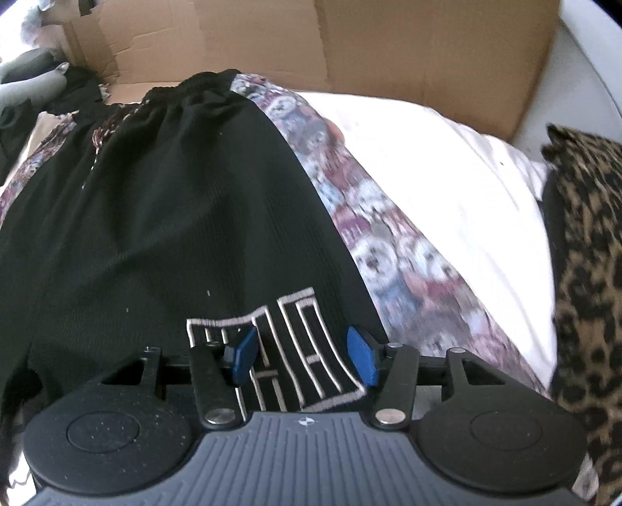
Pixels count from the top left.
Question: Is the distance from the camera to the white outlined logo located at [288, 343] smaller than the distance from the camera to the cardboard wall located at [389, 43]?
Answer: yes

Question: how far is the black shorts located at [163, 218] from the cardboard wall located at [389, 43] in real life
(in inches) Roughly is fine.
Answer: around 11 in

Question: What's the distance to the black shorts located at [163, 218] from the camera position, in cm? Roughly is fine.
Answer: around 21 cm

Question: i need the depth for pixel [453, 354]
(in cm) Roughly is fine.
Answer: around 8 cm

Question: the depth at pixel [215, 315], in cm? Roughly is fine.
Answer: around 17 cm

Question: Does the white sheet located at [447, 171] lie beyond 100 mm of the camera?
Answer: yes

